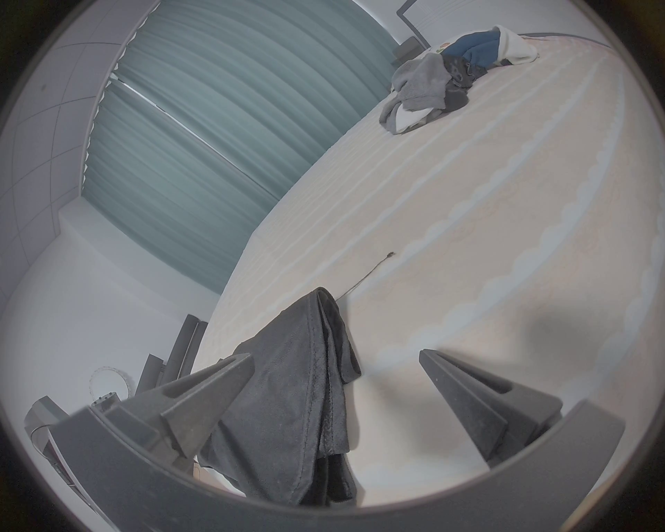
How much distance separates the camera from point 424,174 in cm?

19.7cm

Which is further off, point 206,294 or point 189,245?

point 206,294

Tell me the distance from the viewpoint to point 195,302. (in cm)

188.5cm

Let me check the distance from point 455,233 to point 206,294. (in cm)

264.1cm

Next: point 306,378 or point 267,129, which is closer to the camera?

point 306,378

Tell me how far into the scene point 455,233 sits, measured from the camera. (in cm)

12.8cm

Kindly provide the distance between point 267,129 and point 424,174. (in cm)

149.5cm

